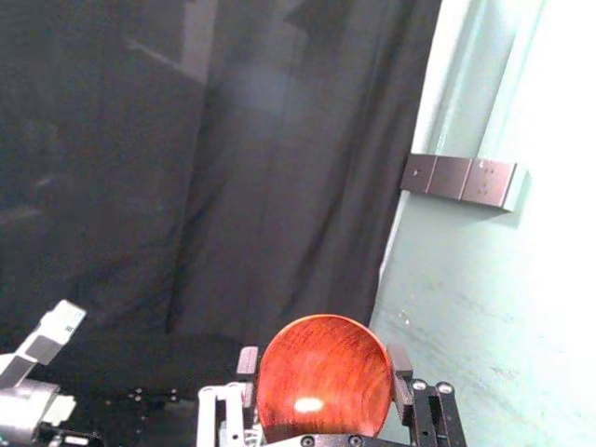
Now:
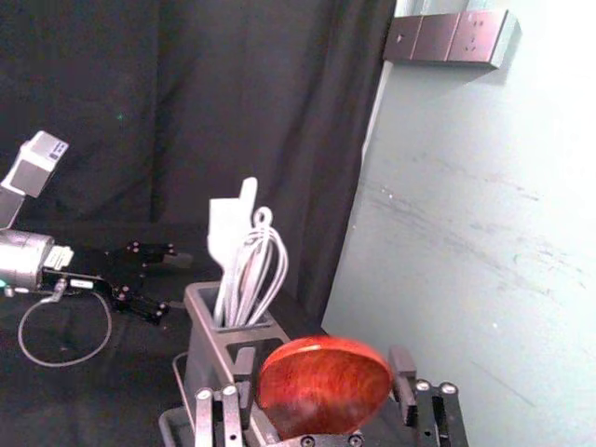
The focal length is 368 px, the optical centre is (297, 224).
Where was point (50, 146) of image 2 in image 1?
[68, 318]
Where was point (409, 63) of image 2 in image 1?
[425, 195]
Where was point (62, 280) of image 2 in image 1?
[57, 437]
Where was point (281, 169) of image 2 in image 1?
[298, 286]
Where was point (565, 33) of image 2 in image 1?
[573, 189]
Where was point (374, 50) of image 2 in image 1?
[392, 180]
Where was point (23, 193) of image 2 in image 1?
[36, 360]
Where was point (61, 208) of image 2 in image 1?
hidden
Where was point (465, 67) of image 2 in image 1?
[479, 206]
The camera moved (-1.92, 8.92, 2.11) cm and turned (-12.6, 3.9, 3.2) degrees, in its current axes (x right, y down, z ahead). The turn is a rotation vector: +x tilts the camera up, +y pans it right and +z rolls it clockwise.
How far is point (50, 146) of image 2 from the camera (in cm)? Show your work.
Match in image 1: (68, 318)
Lens distortion: small
With the camera's turn undone = (68, 318) rotated by (12.6, -3.9, -3.2) degrees = (44, 251)
Parallax in y = 251 - 146 = 105 px
Pixels from centre = 251 - 224 = 27 px
Depth = (focal length × move down - pixels from centre × move ahead) / parallax = (368 × 8.92 - 27 × 2.11) / 105 = (3282.56 - 56.97) / 105 = 3225.59 / 105 = 30.7 cm
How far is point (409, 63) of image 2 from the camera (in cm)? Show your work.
Match in image 1: (425, 195)
Lens distortion: small
With the camera's turn undone = (425, 195) rotated by (12.6, -3.9, -3.2) degrees = (398, 106)
Parallax in y = 106 - 63 = 43 px
Pixels from centre = 106 - 224 = -118 px
Depth = (focal length × move down - pixels from centre × move ahead) / parallax = (368 × 8.92 - (-118) × 2.11) / 43 = (3282.56 - (-248.98)) / 43 = 3531.54 / 43 = 82.1 cm
